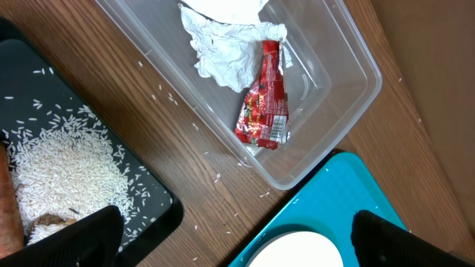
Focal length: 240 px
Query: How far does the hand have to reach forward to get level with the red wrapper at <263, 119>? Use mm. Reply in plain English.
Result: The forward distance from the fingertips along the gripper's axis to the red wrapper at <263, 119> is 220 mm.
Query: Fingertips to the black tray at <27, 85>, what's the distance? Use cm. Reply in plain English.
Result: The black tray at <27, 85> lies roughly 27.5 cm from the fingertips.
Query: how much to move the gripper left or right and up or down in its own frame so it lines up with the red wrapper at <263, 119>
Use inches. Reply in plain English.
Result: The in-plane displacement from the gripper axis to the red wrapper at <263, 119> amounts to 1.3 in right and 1.9 in down.
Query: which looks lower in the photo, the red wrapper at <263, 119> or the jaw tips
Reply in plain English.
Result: The jaw tips are lower in the photo.
